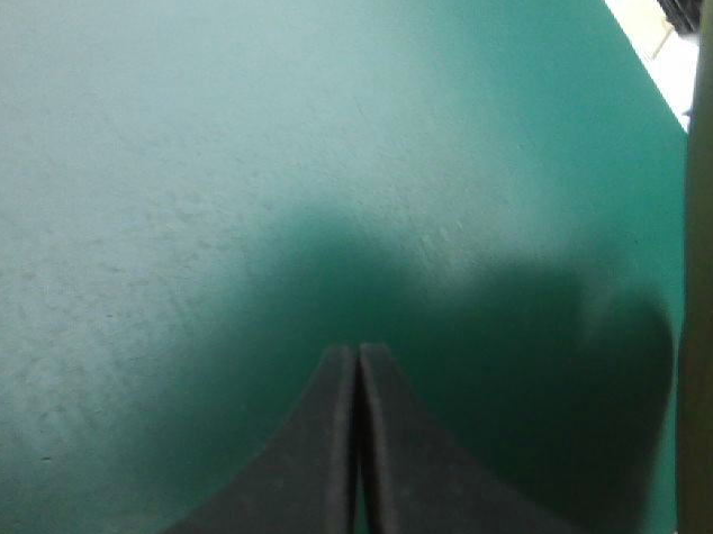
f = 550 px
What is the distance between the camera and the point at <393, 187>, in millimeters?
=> roughly 453 millimeters
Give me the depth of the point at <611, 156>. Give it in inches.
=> roughly 24.9 inches
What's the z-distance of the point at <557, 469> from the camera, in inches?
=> roughly 17.6 inches
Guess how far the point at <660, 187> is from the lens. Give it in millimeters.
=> roughly 664 millimeters
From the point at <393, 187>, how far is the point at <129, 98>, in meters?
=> roughly 0.206 meters
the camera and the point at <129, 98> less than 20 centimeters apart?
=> no
